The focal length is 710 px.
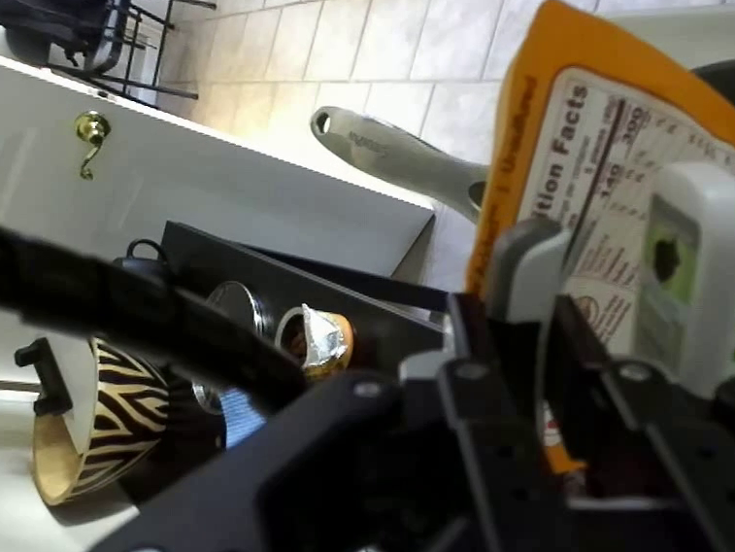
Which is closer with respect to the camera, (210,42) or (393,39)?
(393,39)

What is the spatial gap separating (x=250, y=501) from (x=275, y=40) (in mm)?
2827

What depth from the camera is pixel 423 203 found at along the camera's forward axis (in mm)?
1821

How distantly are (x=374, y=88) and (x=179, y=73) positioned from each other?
5.155 feet

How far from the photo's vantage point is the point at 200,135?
1427 mm

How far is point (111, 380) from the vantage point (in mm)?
1098

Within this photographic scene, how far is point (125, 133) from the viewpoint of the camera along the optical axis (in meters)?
1.356

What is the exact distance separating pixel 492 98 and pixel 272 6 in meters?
1.374

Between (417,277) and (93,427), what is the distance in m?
0.998

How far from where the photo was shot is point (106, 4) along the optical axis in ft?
9.649

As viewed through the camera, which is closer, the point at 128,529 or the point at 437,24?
the point at 128,529

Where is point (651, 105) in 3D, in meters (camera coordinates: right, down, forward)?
(0.076, -0.046, 0.189)

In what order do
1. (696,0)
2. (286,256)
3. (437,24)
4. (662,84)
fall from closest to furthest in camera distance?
(662,84), (696,0), (286,256), (437,24)

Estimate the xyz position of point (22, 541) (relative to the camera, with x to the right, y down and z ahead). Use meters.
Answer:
(-0.501, 0.386, 1.051)

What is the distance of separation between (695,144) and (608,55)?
1.72 inches

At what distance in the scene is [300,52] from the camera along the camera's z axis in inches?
100.88

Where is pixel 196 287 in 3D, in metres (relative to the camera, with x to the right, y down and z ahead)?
(-0.290, 0.019, 1.217)

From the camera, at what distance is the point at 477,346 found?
138 mm

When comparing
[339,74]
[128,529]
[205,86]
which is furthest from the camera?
[205,86]

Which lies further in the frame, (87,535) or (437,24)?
(437,24)

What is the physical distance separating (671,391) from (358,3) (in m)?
2.392

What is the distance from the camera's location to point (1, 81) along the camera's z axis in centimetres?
122.3

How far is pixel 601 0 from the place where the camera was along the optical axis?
1577 millimetres
